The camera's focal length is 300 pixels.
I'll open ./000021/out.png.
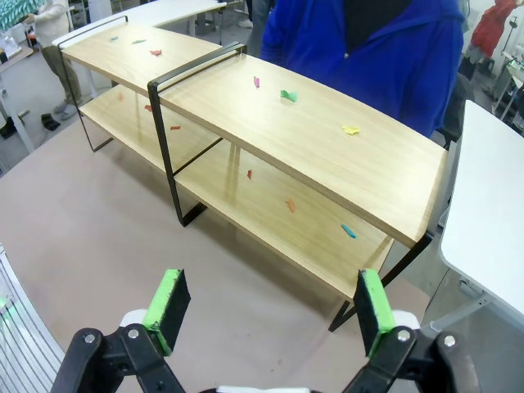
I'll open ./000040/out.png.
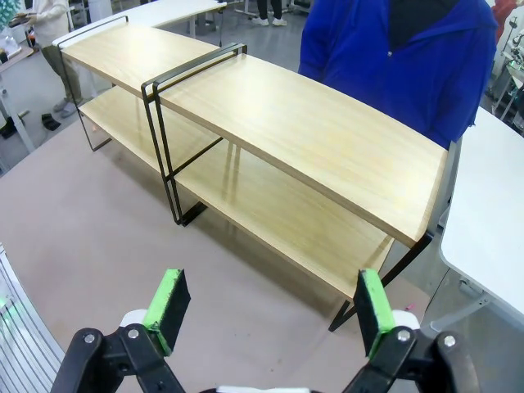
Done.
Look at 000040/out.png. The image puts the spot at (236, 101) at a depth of 15.7 inches.
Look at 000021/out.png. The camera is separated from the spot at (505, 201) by 33.7 inches.
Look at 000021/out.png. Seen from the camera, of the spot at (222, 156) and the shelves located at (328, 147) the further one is the spot at (222, 156).
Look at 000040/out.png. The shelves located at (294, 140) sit 14.1 inches from the camera.
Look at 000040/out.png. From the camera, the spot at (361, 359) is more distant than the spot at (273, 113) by 4.5 inches.
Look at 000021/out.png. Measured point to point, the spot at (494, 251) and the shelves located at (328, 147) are 30.0 inches apart.
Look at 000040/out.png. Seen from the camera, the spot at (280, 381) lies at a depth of 18.7 inches.
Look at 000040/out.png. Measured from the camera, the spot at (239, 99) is 15.9 inches away.
